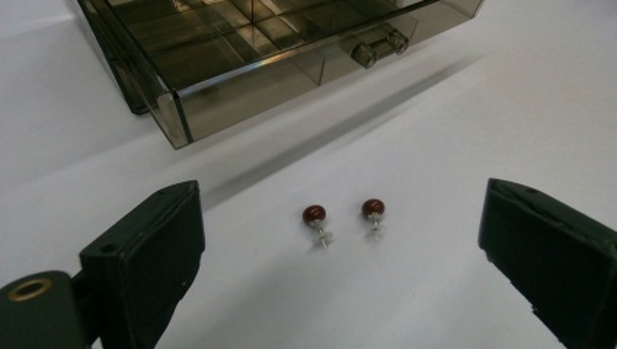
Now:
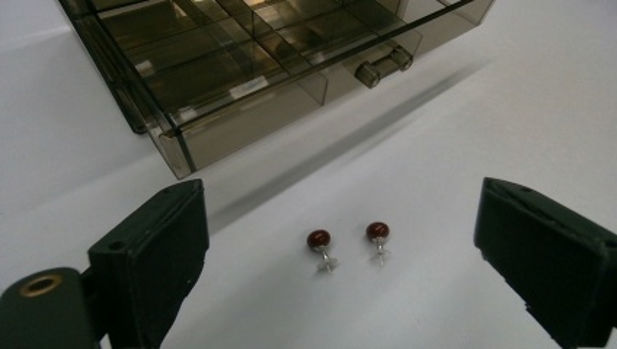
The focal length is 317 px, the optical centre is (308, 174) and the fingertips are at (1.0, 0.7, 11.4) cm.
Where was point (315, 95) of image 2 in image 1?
[312, 75]
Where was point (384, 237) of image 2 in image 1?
[380, 214]
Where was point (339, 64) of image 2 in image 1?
[336, 45]
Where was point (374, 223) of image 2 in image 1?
[370, 199]
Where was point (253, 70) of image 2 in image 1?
[252, 57]
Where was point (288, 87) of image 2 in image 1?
[285, 64]
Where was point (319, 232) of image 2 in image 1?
[314, 207]
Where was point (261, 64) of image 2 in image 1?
[260, 51]
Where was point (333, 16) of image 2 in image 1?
[332, 6]
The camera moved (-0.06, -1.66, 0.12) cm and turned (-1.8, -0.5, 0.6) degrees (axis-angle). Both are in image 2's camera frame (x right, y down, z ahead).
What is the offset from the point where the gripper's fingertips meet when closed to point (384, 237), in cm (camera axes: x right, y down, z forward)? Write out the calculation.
Same point in image 1: (380, 214)
Lens distortion: small
Without the rotation = (380, 214) rotated by (1.8, 0.5, -0.6) degrees = (383, 203)
Parallax in y = 203 − 237 = -34 px
Pixels from centre = 203 − 174 = 29 px
Depth = (focal length × move down − pixels from centre × move ahead) / parallax = (317 × (-1.66) − 29 × 0.12) / (-34) = (-526.22 − 3.48) / (-34) = -529.7 / (-34) = 15.6 cm
Right of the camera = (x − centre x) × depth / focal length = (384 − 308) × 15.6 / 317 = 3.7 cm
Down from the camera = (y − centre y) × depth / focal length = (237 − 174) × 15.6 / 317 = 3.1 cm
Offset = (right, down, depth) − fingertips = (3.7, 3.1, 15.6) − (1.0, 0.7, 11.4) = (2.7, 2.4, 4.2) cm
Between the fingers? no
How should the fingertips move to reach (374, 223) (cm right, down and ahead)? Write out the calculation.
Same point in image 1: (370, 199)
Lens distortion: small
Without the rotation = (370, 199) rotated by (1.8, 0.5, -0.6) degrees = (373, 188)
Parallax in y = 188 − 223 = -35 px
Pixels from centre = 188 − 174 = 14 px
Depth = (focal length × move down − pixels from centre × move ahead) / parallax = (317 × (-1.66) − 14 × 0.12) / (-35) = (-526.22 − 1.68) / (-35) = -527.9 / (-35) = 15.1 cm
Right of the camera = (x − centre x) × depth / focal length = (374 − 308) × 15.1 / 317 = 3.1 cm
Down from the camera = (y − centre y) × depth / focal length = (223 − 174) × 15.1 / 317 = 2.3 cm
Offset = (right, down, depth) − fingertips = (3.1, 2.3, 15.1) − (1.0, 0.7, 11.4) = (2.1, 1.6, 3.7) cm
Between the fingers? no
